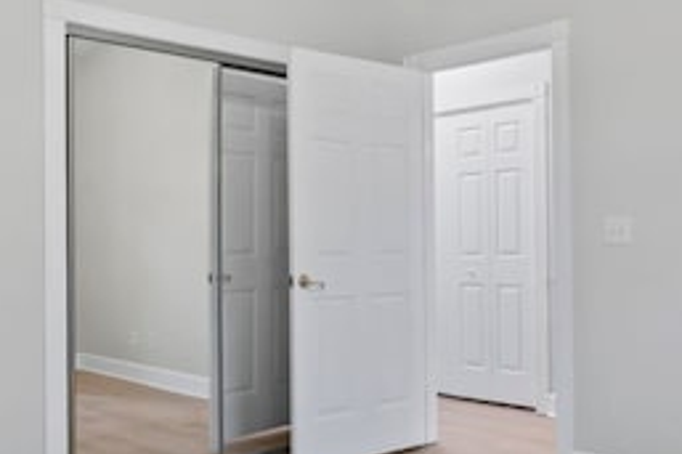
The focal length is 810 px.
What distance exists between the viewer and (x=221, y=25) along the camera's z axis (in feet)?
13.6

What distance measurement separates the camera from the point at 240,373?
4.35m

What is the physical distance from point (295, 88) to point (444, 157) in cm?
225

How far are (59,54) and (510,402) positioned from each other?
3.65m

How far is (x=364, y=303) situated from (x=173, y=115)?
1372mm

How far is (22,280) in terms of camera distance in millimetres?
3472

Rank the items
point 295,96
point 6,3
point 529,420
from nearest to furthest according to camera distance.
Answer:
point 6,3
point 295,96
point 529,420

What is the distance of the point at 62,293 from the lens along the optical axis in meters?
3.56

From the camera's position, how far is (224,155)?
4290mm

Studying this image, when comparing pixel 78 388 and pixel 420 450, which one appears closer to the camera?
pixel 78 388

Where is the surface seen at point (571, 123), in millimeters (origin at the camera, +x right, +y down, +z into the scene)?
(1114, -495, 3835)

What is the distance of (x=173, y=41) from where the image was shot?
3953 millimetres

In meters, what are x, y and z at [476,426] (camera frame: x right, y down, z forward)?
(0.86, 1.25, 5.04)

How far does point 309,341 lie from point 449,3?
6.46 ft

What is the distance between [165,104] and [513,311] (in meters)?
2.78

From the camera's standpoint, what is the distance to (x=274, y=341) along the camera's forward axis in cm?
455

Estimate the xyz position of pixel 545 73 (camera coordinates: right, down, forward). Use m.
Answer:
(1.42, -1.06, 5.52)

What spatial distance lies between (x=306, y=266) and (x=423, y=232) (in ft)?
2.78

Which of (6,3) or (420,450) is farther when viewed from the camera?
(420,450)

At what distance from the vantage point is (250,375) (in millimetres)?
4406

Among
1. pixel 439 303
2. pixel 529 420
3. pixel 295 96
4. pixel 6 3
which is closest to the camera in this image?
pixel 6 3

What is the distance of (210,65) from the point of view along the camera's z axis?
13.7 feet
